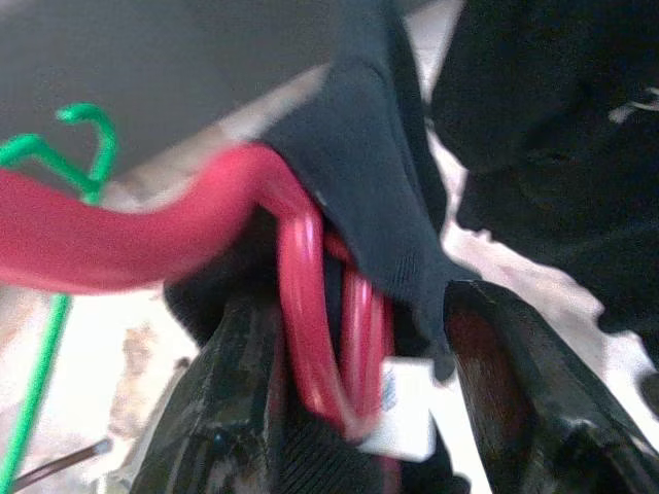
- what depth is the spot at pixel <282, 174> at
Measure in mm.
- approximately 73 millimetres
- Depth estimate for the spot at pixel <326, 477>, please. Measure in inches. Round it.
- approximately 3 inches
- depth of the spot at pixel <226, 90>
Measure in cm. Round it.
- approximately 79 centimetres
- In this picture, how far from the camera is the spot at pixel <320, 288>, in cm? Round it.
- approximately 8 centimetres
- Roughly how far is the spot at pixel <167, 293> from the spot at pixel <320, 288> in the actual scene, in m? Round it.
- approximately 0.03 metres
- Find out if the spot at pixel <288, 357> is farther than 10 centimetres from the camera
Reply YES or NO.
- NO
